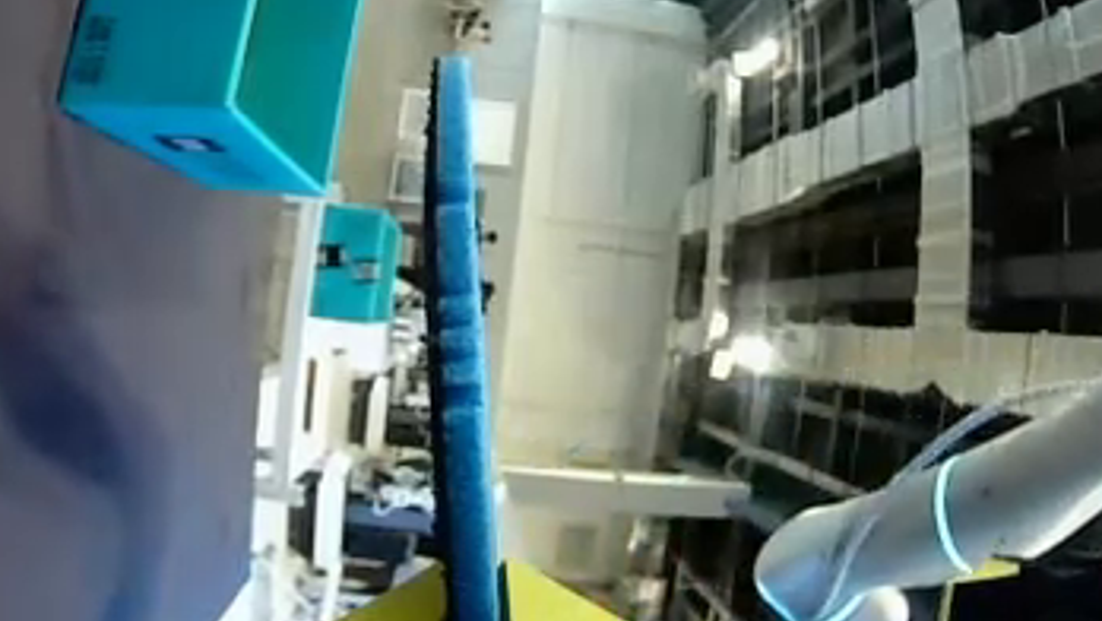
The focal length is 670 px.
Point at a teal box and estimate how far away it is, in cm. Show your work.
Location: (359, 236)
Endpoints: (349, 322), (366, 205)
Apparent size = sqrt((366 - 349)^2 + (322 - 205)^2) = 118 px
Actual size ≈ 28.8 cm
Depth = focal length * actual size / apparent size = 670 * 28.8 / 118 = 163.5 cm
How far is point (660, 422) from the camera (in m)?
7.359
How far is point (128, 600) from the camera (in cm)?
57.8
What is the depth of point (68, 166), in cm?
42.0
